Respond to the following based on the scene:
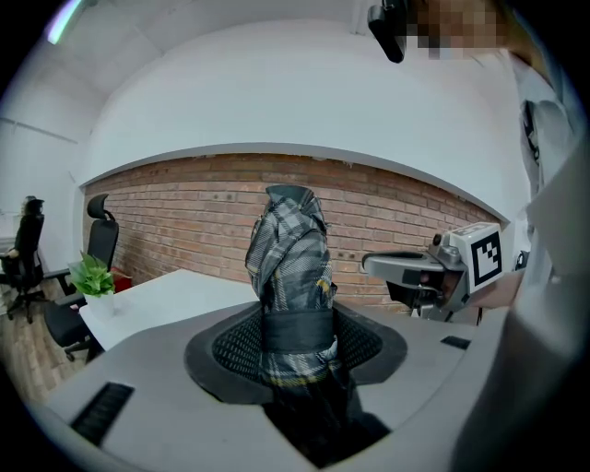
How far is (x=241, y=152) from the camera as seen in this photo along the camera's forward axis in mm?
646

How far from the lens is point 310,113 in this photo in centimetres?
52.0

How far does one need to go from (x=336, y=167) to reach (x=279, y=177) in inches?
12.07

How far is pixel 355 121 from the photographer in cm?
51.0

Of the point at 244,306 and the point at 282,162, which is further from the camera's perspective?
the point at 282,162

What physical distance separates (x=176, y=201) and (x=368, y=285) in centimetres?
129.8

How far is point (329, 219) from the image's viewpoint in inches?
27.49

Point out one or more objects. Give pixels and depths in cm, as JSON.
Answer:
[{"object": "umbrella", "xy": [289, 249], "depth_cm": 9.8}]

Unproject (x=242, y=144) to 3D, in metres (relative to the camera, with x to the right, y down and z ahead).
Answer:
(-0.241, -0.430, 0.565)

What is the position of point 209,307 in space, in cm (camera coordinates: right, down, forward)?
(-34.7, 29.6, 48.4)

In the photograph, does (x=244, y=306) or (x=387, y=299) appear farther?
(x=387, y=299)

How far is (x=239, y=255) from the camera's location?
2.419 ft

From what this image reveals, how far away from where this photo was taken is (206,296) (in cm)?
55.2

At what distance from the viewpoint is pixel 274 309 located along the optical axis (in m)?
0.095

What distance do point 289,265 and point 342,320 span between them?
0.055 meters

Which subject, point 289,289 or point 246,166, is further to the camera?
point 246,166

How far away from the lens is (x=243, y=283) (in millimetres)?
747

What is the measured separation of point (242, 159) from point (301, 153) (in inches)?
13.10
